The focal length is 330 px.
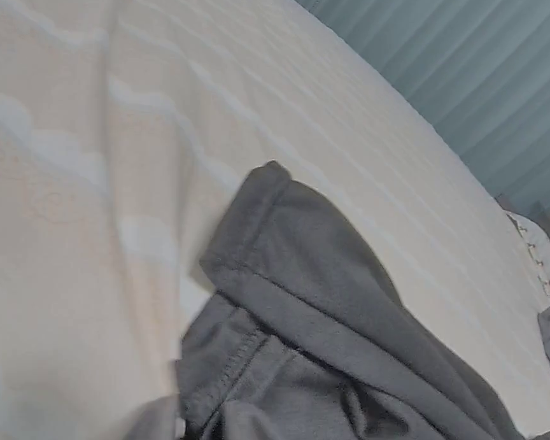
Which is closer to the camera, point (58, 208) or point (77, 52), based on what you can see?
point (58, 208)

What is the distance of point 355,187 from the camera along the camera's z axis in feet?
0.936

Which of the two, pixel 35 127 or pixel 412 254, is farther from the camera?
pixel 412 254

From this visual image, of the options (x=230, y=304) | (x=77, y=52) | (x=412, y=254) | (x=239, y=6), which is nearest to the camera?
(x=230, y=304)

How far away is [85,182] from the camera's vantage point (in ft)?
0.367

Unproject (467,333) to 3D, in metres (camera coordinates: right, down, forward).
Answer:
(0.181, 0.100, 0.282)

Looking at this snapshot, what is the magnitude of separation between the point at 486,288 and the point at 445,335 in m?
0.224

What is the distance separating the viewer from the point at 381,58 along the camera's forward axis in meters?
1.423

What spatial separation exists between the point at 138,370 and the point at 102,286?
3.0cm

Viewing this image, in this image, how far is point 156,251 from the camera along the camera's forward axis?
117 mm

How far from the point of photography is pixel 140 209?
0.406 feet

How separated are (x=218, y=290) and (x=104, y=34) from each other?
0.585 ft

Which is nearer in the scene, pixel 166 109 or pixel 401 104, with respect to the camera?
pixel 166 109

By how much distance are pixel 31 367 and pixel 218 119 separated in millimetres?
175

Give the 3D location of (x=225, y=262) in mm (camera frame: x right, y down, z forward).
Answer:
(-19, 16, 125)

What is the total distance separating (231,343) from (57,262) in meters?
0.066

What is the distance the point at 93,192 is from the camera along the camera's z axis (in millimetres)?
112

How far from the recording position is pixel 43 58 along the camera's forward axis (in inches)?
5.26

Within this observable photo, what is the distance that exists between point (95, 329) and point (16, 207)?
0.048 meters

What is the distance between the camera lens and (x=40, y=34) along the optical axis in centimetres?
14.3

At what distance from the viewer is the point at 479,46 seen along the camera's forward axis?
1.290 m

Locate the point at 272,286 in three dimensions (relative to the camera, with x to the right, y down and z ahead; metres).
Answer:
(-0.001, 0.026, 0.130)

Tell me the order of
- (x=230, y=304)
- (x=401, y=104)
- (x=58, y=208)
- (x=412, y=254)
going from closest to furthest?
(x=58, y=208) < (x=230, y=304) < (x=412, y=254) < (x=401, y=104)
